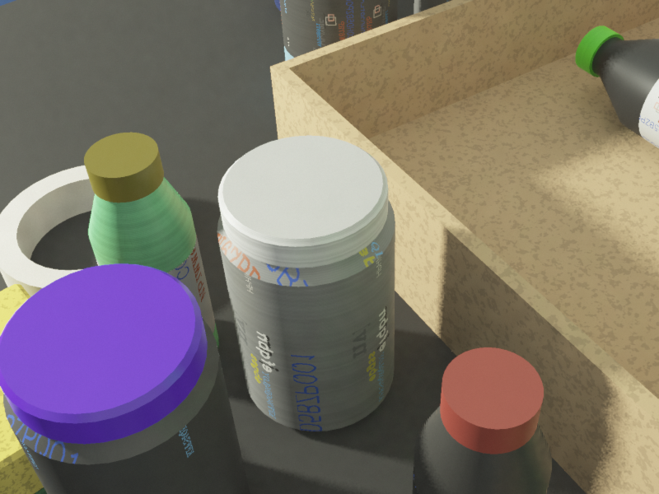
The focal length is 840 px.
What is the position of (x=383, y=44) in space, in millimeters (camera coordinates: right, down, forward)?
(32, -121, 499)

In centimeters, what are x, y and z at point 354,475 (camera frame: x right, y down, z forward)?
(1.1, 10.1, 36.9)

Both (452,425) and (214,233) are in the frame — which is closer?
(452,425)

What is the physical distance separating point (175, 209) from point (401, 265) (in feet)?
0.417

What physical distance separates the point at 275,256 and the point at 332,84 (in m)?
0.214

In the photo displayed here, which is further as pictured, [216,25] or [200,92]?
[216,25]

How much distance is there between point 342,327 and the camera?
1.093 ft

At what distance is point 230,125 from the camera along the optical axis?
56.3cm

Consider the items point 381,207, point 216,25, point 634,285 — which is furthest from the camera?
point 216,25

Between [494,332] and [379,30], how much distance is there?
212mm

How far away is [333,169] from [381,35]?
0.191 meters

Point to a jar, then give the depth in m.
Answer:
[119, 387], 0.256 m

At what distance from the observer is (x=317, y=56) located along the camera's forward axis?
1.573 feet

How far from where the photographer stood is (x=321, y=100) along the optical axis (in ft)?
1.469

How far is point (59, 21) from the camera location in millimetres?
677

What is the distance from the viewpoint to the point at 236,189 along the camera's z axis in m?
0.324

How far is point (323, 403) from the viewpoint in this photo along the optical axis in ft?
1.196

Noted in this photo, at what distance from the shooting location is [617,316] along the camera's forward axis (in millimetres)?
424
